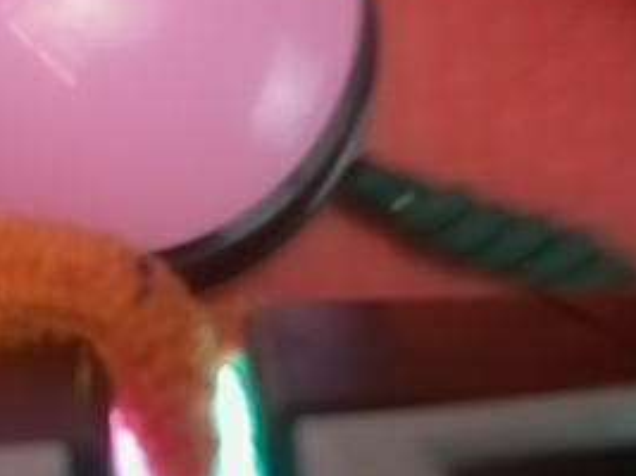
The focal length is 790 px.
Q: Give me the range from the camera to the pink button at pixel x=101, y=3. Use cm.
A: Roughly 9.4 cm.
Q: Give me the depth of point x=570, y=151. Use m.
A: Roughly 0.145 m.
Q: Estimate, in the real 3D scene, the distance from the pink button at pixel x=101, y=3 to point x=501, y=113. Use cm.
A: Roughly 7.6 cm.
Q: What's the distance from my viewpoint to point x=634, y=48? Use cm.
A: Roughly 14.7 cm.
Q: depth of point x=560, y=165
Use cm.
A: Roughly 14.5 cm.
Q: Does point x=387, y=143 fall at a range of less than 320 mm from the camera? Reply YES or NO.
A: YES.
